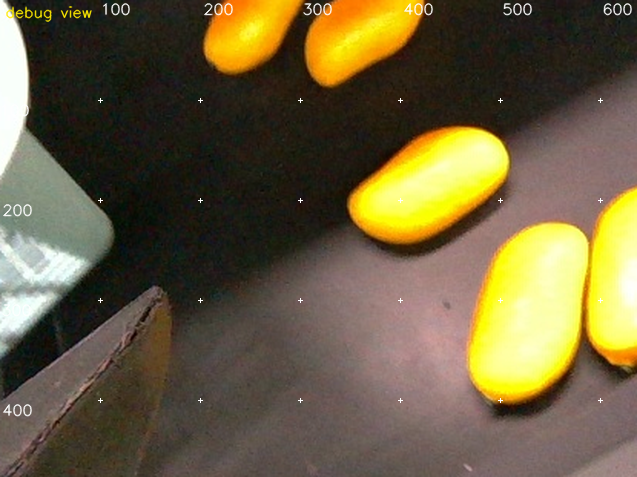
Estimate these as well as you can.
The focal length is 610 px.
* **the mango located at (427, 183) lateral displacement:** 27 mm right
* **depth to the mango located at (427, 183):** 391 mm
